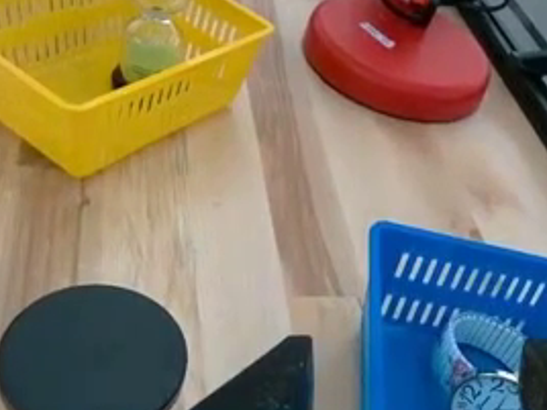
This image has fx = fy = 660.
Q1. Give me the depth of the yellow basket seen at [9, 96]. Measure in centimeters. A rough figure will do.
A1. around 35 centimeters

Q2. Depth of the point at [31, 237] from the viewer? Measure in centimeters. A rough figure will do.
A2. around 33 centimeters

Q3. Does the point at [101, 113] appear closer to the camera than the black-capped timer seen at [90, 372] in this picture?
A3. no

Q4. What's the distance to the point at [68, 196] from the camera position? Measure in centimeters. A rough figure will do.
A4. around 35 centimeters

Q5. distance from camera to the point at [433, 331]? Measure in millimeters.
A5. around 324 millimeters

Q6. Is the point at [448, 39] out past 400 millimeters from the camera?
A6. yes

